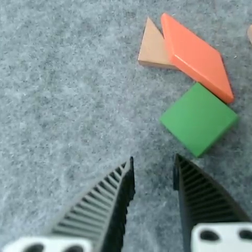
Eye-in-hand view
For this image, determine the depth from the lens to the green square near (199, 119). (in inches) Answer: About 5.4in from the camera.
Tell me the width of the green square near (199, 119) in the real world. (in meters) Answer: Looks like 0.034m.
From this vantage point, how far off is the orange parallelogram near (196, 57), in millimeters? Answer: Looks like 149mm.
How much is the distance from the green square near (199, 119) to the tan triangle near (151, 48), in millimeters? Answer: That's roughly 59mm.
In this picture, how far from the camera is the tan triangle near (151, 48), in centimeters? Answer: Estimated at 15.9cm.
